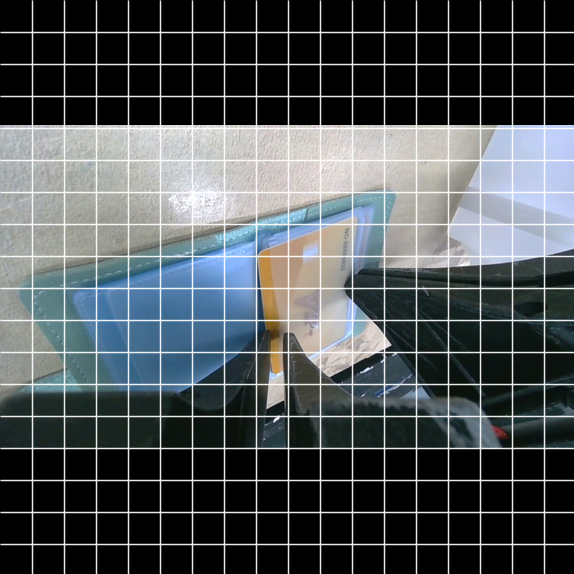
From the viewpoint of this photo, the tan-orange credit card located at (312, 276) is 146 millimeters away.
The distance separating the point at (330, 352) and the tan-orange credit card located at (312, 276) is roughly 93 millimeters.
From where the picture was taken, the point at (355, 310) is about 191 millimeters away.
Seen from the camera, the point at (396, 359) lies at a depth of 307 millimeters.
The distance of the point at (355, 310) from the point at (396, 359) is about 147 millimeters.
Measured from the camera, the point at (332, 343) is 194 millimeters away.
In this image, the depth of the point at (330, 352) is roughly 219 millimeters.
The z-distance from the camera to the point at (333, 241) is 142 millimeters.
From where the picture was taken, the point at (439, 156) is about 168 millimeters away.
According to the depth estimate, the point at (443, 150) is 167 millimeters from the camera.
